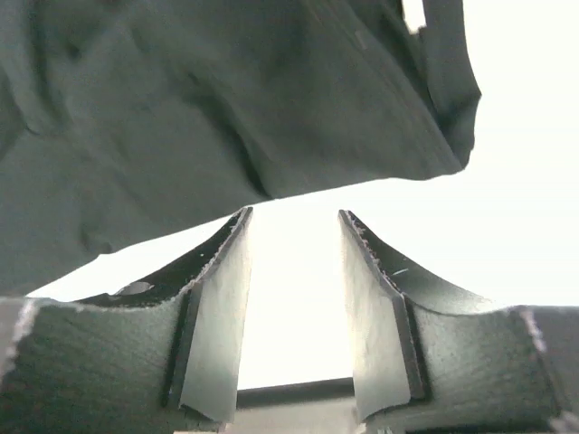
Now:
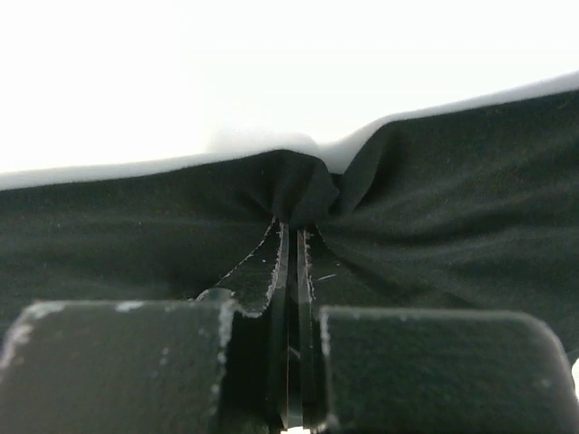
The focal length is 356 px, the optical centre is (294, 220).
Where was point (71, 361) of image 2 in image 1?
out of view
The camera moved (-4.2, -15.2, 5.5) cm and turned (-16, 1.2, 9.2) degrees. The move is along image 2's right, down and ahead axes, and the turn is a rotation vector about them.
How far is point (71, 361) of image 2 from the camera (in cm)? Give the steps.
Match in image 1: out of view, so can't triangulate
Estimated depth ~ 3.4 cm
